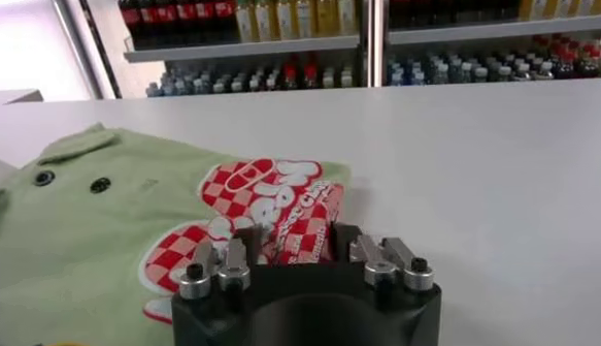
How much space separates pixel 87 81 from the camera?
2.116 meters

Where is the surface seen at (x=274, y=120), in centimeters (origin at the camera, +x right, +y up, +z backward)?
(-3.2, 6.5, -42.6)

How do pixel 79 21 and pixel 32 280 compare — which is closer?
pixel 32 280

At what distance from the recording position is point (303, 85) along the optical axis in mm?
1337

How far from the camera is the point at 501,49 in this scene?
137.7 centimetres

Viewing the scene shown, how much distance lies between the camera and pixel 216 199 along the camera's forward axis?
0.253m

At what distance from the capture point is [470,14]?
3.761 ft

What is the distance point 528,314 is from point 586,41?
1.527 meters

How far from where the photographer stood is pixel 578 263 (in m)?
0.201

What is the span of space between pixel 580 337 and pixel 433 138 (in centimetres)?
21.8

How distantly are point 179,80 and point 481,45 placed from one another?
128.1 cm

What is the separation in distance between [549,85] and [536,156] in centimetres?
20.2

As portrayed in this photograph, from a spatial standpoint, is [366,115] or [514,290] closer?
[514,290]

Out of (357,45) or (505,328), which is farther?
(357,45)

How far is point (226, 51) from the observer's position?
1.256m

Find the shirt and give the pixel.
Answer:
(88, 230)

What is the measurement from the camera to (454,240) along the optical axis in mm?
226

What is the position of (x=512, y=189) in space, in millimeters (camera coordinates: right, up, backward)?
(169, -13, -267)
